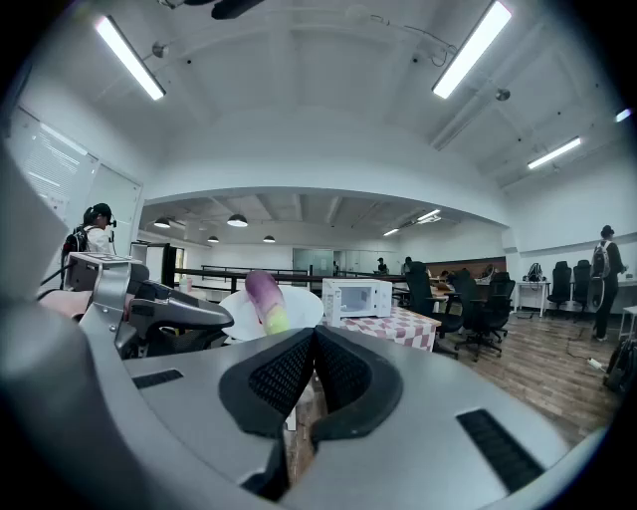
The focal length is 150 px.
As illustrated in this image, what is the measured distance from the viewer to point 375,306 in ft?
3.23

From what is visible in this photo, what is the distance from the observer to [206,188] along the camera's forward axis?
1835mm

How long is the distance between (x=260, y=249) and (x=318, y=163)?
5.19m

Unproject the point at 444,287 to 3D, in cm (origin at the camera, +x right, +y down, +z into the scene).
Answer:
(217.9, 61.1, 206.5)

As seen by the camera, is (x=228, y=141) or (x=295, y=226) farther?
(x=295, y=226)

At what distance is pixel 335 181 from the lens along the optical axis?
194.1 cm

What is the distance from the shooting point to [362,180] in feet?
6.47

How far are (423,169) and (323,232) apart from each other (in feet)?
15.72

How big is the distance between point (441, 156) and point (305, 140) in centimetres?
263.3

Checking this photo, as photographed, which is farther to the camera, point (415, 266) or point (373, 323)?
point (415, 266)

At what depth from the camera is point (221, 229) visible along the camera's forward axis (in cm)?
621.9

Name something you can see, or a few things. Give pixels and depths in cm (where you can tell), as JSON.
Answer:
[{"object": "red-and-white checkered table", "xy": [402, 325], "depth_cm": 80.2}, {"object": "eggplant", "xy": [262, 297]}, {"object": "white microwave", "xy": [357, 299], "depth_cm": 106.3}]

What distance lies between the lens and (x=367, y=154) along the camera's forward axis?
6.619ft

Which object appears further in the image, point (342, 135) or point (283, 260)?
point (283, 260)

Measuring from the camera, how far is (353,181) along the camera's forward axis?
77.15 inches

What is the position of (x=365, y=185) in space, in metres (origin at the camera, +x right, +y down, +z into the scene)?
(0.701, -0.925, 1.966)

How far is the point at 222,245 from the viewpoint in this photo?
6.25 m

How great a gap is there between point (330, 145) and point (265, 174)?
41.89 inches
